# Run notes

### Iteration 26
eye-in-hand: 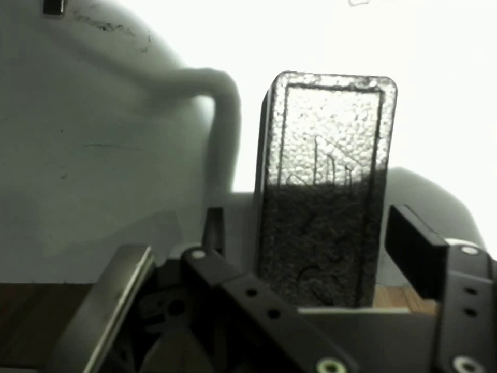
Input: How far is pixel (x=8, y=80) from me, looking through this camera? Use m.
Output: 0.188m
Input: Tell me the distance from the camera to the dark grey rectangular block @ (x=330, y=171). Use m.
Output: 0.162m
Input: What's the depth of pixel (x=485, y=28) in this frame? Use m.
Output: 0.172m

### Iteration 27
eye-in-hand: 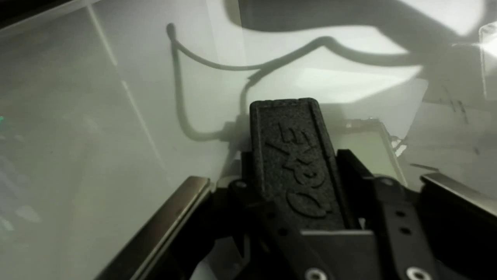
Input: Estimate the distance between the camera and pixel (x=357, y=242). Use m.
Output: 0.093m

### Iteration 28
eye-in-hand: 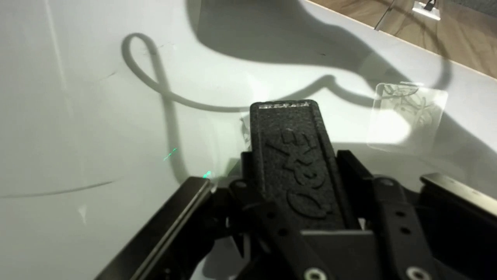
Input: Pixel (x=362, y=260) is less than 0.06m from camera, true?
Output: no
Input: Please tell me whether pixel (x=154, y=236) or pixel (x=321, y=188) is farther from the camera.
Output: pixel (x=321, y=188)
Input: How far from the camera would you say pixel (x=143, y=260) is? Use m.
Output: 0.079m
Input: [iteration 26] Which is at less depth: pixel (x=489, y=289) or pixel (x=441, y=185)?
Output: pixel (x=489, y=289)
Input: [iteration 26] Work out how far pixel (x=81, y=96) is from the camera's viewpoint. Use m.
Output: 0.187m
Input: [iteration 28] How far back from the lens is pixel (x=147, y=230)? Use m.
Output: 0.091m
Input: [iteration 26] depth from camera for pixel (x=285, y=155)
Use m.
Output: 0.161m
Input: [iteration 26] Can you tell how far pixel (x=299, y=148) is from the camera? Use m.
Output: 0.161m
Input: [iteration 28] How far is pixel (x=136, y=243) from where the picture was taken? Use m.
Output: 0.085m
